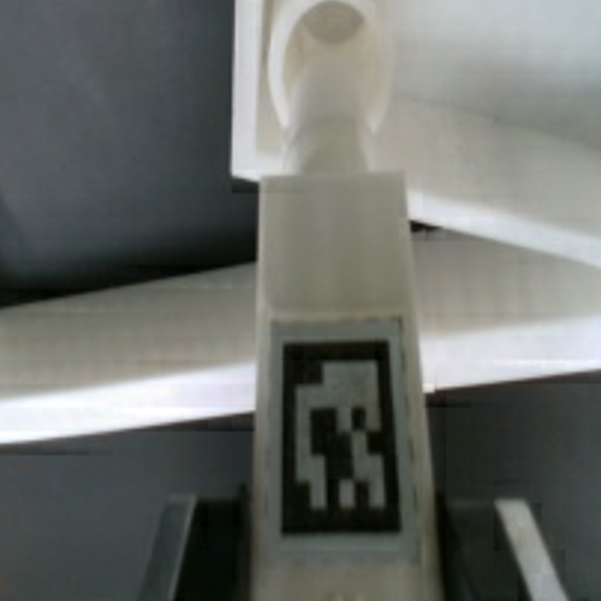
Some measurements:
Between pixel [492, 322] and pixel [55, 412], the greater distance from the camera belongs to pixel [55, 412].
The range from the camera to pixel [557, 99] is 6 in.
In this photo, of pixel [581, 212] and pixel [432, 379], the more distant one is pixel [432, 379].
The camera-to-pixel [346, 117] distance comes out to 4 in.
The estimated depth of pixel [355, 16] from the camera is 5 in.
